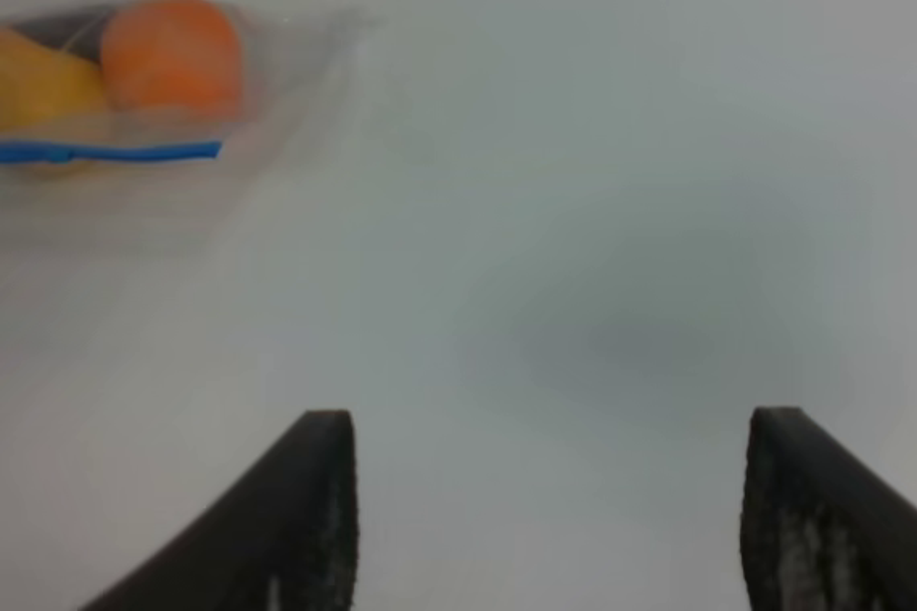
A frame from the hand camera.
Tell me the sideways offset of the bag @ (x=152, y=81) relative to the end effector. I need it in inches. 7.4 in to the left
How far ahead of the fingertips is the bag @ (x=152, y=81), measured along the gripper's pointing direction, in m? around 0.394 m
